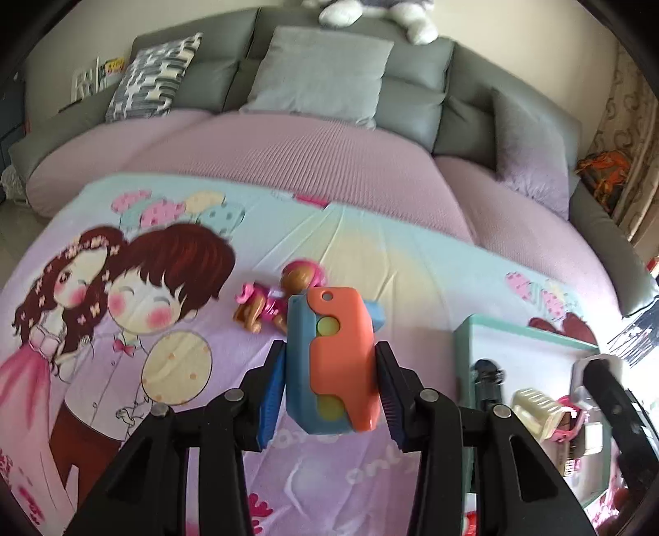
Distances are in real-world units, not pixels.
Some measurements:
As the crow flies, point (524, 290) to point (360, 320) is 336mm.
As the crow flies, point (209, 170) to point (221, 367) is 348mm.
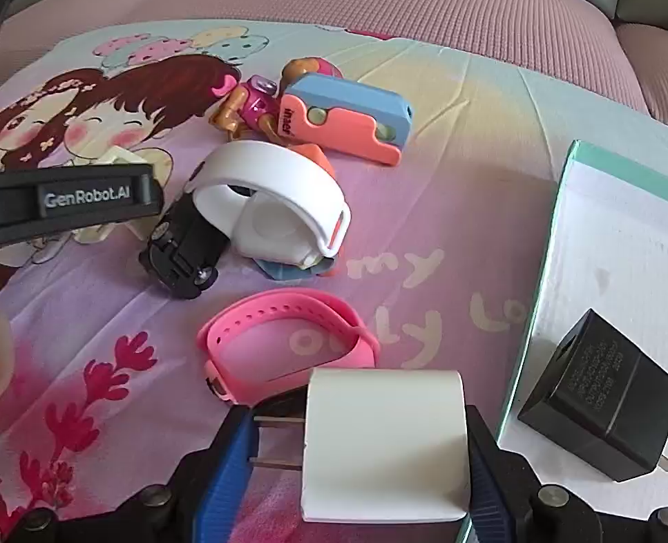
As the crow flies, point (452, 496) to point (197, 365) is 113mm.
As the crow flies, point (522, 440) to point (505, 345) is 41mm.
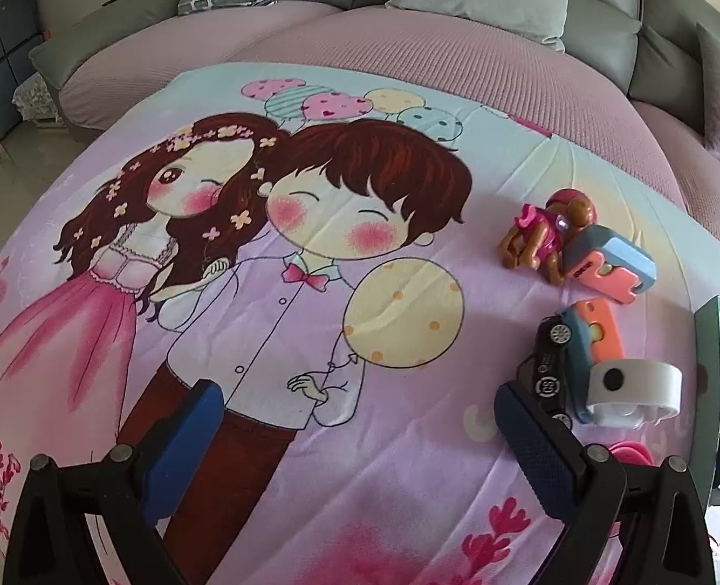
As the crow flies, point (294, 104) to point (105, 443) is 300mm.
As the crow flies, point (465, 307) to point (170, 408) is 164mm.
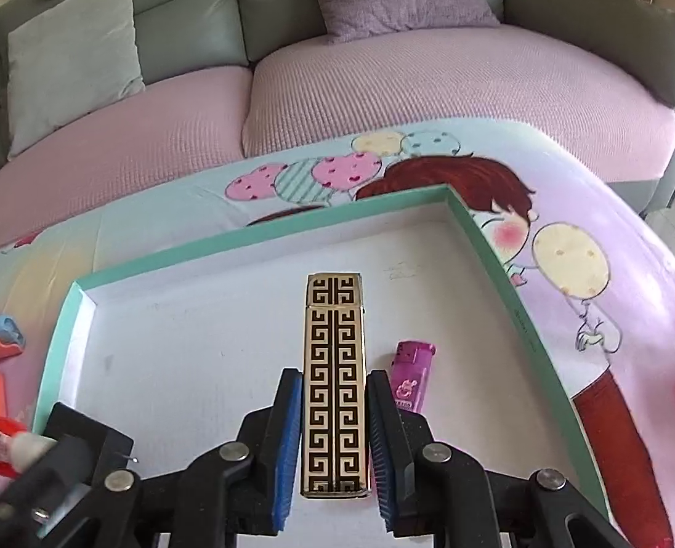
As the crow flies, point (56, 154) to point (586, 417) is 826mm.
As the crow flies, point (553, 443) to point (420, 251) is 148mm.
